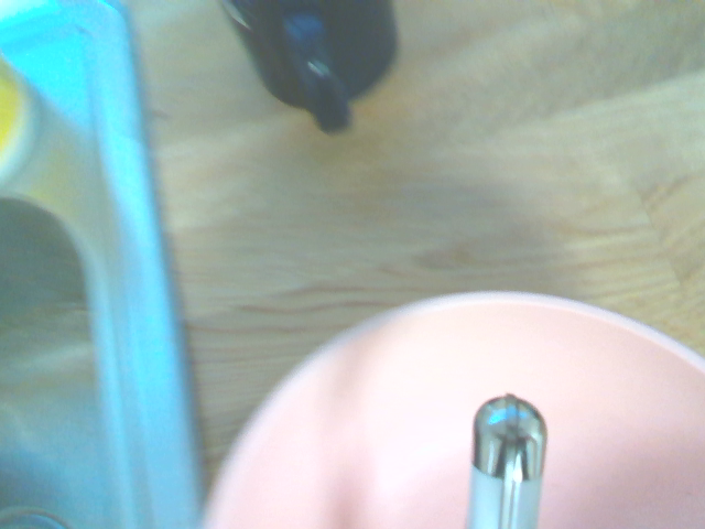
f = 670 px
In three-dimensional space, how far apart are the spot at pixel (325,127) and the spot at pixel (159,165)? In metres, please.
Close to 0.101 meters.
Is the spot at pixel (325,127) nearer than 0.65 meters to the camera or not?
yes
Given the spot at pixel (159,165) and the spot at pixel (409,467), return the one farther from the camera.
The farther one is the spot at pixel (159,165).
Check which of the spot at pixel (602,377) and the spot at pixel (533,52) is farther from the camera.
The spot at pixel (533,52) is further.
Please compare the spot at pixel (587,499) and the spot at pixel (245,106) and say which is nearer to the camera.
That would be the spot at pixel (587,499).
